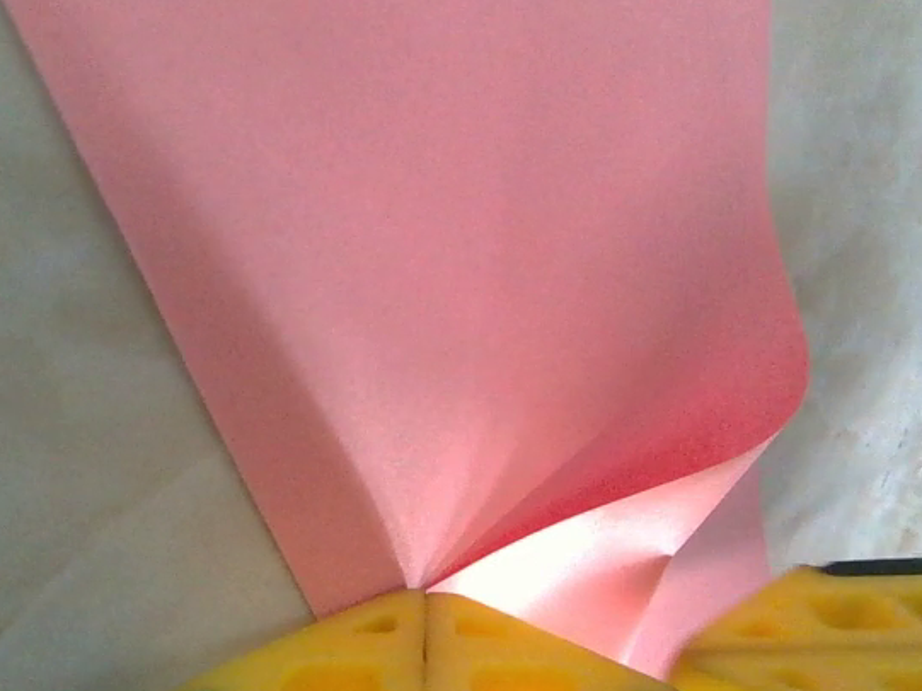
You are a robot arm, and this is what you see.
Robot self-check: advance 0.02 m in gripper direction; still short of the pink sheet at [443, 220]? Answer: Nope.
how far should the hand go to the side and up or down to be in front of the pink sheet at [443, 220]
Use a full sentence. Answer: The lateral and vertical move bringing the gripper in line with the pink sheet at [443, 220] is 0.00 m to the right and 0.05 m up.
